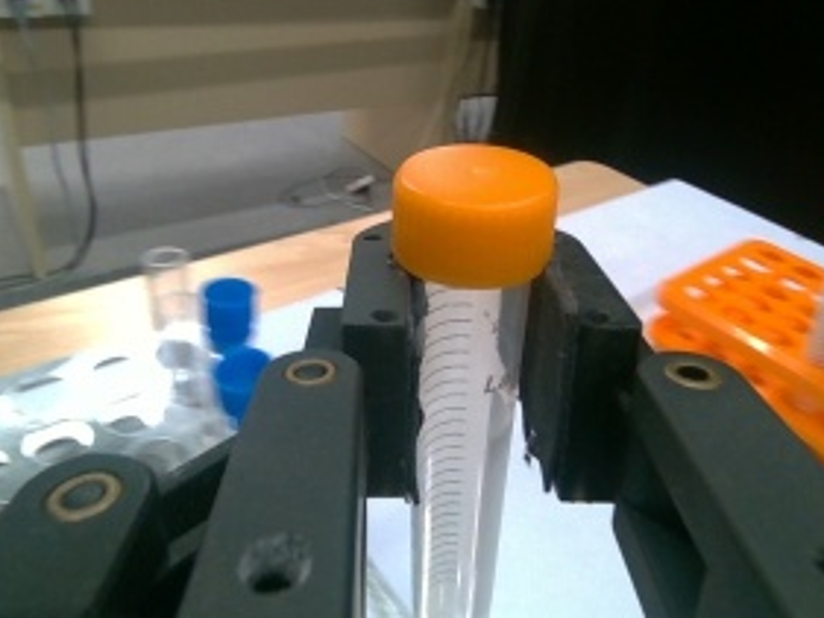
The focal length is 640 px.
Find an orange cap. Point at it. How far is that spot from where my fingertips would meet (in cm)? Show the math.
Where the fingertips would meet: pixel (452, 277), depth ~ 11.2 cm
Orange cap: pixel (473, 218), depth ~ 8.1 cm
Forward = object depth - fingertip depth = 8.1 - 11.2 = -3.1 cm
Right of the fingertips ~ 0.0 cm
Down from the fingertips ~ -0.8 cm
Distance = sqrt(forward**2 + right**2 + down**2) = sqrt((-3.1)**2 + 0.0**2 + (-0.8)**2) = 3.2 cm
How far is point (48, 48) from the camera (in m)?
1.284
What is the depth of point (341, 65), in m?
1.694
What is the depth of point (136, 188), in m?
1.940
